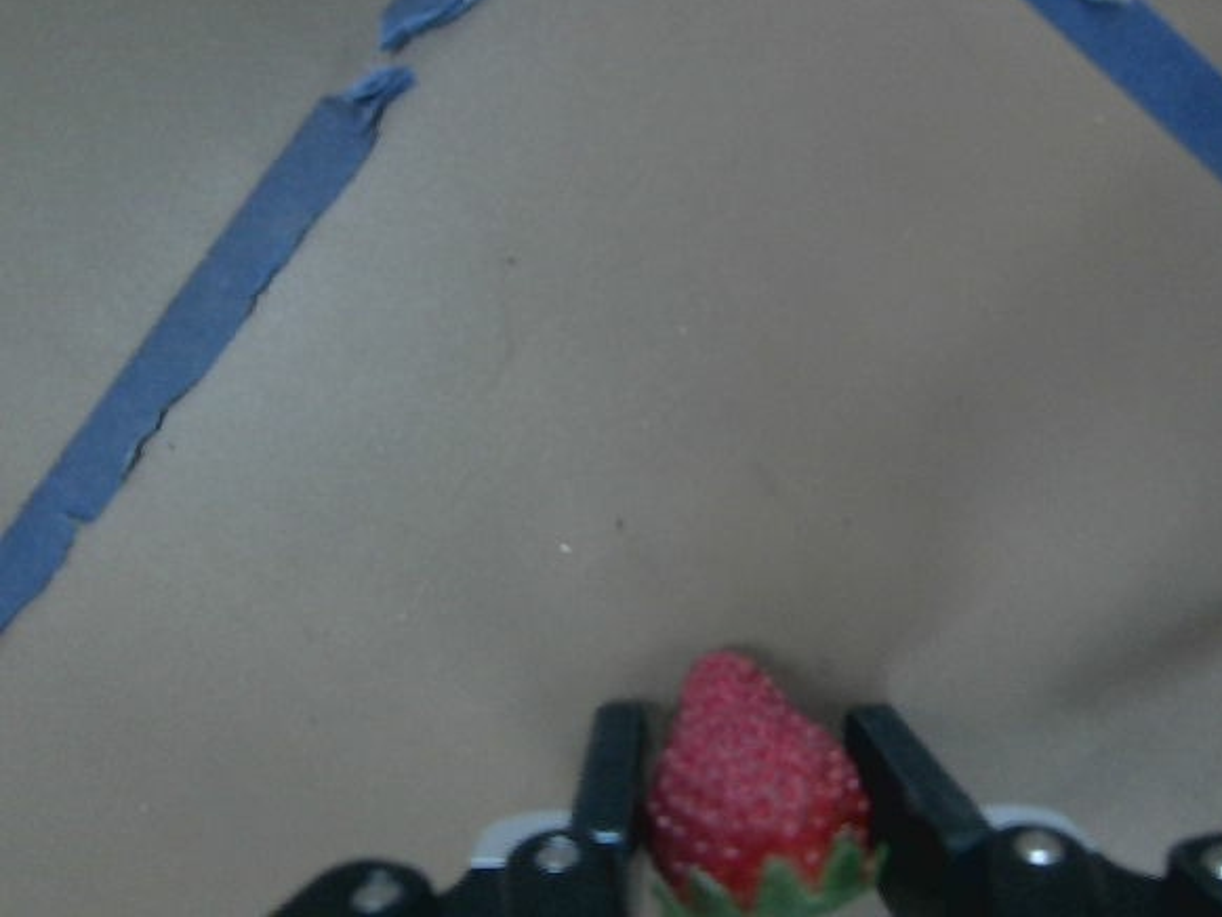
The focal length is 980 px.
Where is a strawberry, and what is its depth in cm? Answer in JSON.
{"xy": [760, 806], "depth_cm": 12.8}
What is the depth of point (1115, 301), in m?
0.137
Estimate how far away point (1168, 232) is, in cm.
13.5
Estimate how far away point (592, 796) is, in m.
0.129
